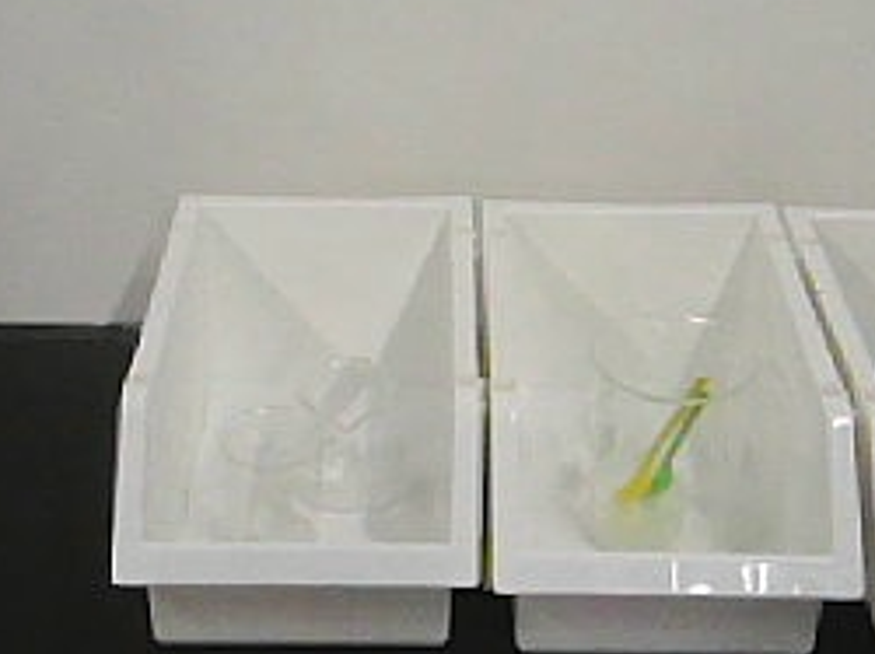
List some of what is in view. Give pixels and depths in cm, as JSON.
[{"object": "small beaker in middle bin", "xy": [642, 365], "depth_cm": 91.1}, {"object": "green plastic spatula", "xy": [659, 470], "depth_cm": 82.7}]
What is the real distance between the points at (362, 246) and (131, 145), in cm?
15.0
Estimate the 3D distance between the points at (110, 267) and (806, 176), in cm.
39.7
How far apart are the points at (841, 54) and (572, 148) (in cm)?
15.4
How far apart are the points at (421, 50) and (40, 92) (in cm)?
21.0
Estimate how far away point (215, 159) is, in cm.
96.1
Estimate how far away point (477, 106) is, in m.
0.95
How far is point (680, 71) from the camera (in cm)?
93.3
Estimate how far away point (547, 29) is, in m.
0.93
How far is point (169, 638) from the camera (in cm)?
75.9
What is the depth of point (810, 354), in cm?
78.1
